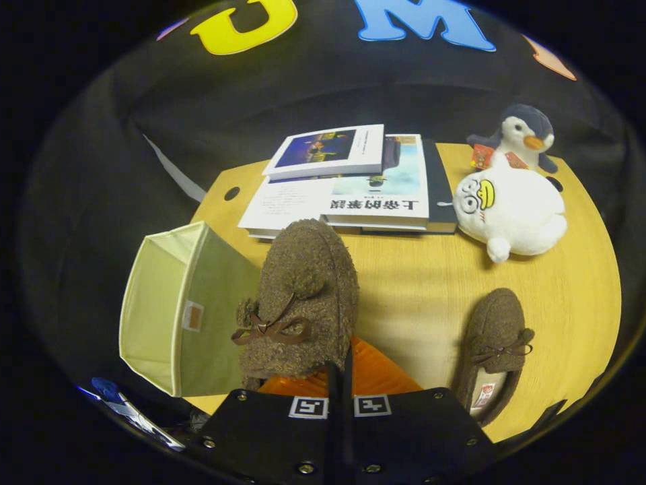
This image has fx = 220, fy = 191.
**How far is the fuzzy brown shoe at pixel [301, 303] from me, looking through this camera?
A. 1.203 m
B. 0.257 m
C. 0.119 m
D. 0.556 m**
C.

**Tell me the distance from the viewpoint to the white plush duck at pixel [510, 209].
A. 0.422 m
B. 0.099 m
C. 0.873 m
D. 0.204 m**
D.

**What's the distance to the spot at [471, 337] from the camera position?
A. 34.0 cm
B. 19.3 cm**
B.

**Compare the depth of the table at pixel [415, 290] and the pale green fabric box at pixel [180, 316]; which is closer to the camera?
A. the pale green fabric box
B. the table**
A.

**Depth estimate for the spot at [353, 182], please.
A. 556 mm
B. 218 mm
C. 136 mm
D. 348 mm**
D.

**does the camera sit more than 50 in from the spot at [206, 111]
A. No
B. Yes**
A.

